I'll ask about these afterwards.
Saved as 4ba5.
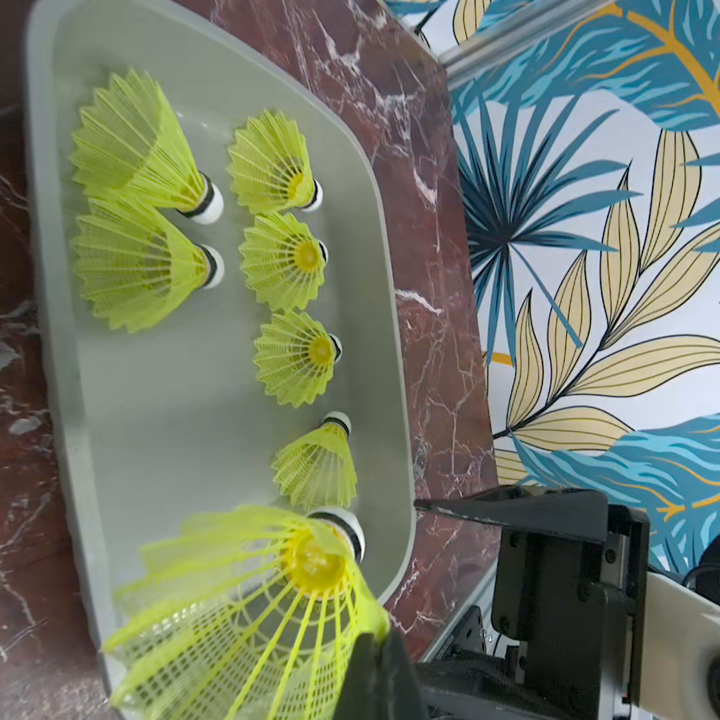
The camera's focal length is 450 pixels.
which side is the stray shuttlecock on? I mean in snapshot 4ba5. Left
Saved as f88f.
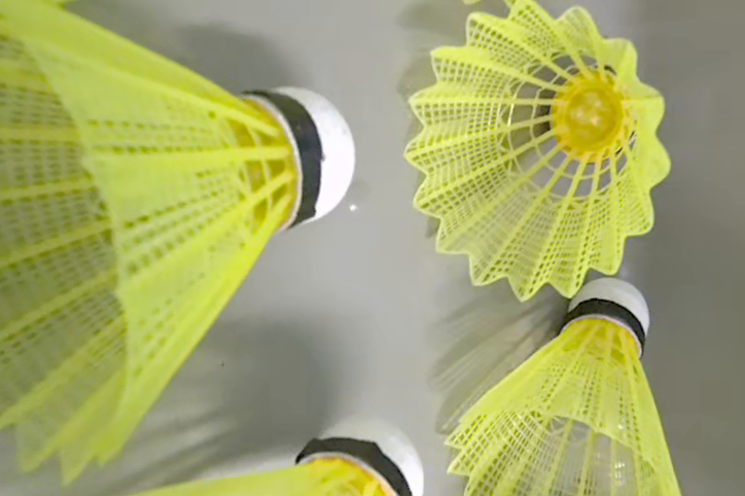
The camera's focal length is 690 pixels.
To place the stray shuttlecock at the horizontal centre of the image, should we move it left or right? Left
